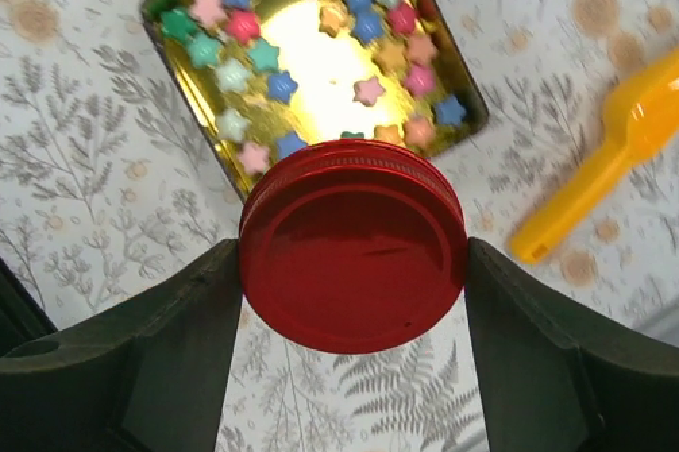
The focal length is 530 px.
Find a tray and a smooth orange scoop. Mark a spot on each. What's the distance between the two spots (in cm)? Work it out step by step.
Tray: pixel (326, 64), depth ≈ 38.2 cm
Smooth orange scoop: pixel (659, 100), depth ≈ 38.2 cm
Gap across the image ≈ 24.3 cm
Depth gap = 38.2 − 38.2 = 0.0 cm
Distance = √(gap across the image² + depth gap²) = √(24.3² + 0.0²) = 24.3 cm
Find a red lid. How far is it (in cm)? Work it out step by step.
Position in the image: (355, 244)
Edge pixels: (239, 246), (466, 246)
Apparent size = 466 − 239 = 227 px
Physical size ≈ 6.0 cm
Depth = focal length × physical size / apparent size = 530 × 6.0 / 227 = 14.0 cm
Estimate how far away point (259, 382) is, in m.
0.407
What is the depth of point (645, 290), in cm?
44.3
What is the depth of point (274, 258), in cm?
14.0
